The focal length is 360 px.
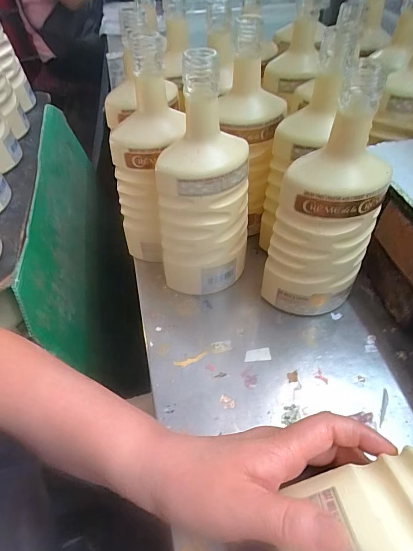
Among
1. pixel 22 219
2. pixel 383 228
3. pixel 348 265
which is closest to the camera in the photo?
pixel 348 265

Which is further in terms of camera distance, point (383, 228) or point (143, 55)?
point (383, 228)

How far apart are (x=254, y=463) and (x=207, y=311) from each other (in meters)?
0.24

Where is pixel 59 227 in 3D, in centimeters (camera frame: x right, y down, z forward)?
(-25.6, -8.4, 62.1)

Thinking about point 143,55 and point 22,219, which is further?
point 22,219

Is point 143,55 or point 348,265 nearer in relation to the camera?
point 143,55

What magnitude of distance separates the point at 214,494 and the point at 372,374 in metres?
0.25

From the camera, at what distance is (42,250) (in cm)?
54.0

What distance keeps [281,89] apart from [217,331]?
33.5cm

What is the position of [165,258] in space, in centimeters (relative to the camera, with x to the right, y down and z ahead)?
(-4.8, -2.0, 41.3)

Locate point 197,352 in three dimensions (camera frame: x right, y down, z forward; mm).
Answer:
(-10, 86, 397)

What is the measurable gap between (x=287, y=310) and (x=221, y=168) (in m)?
0.18

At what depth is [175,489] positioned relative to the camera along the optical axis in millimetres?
204

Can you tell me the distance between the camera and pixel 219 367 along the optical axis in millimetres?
381

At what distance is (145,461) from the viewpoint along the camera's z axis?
0.726 ft

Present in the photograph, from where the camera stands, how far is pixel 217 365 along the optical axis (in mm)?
383

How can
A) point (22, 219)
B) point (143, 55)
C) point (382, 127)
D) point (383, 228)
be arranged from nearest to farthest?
point (143, 55) → point (383, 228) → point (382, 127) → point (22, 219)

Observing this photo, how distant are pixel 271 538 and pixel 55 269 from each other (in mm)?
477

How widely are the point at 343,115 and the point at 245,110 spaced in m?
0.13

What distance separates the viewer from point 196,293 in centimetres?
44.3

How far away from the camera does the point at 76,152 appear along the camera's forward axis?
772 millimetres

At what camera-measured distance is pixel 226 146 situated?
13.08 inches

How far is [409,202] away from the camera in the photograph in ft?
1.19
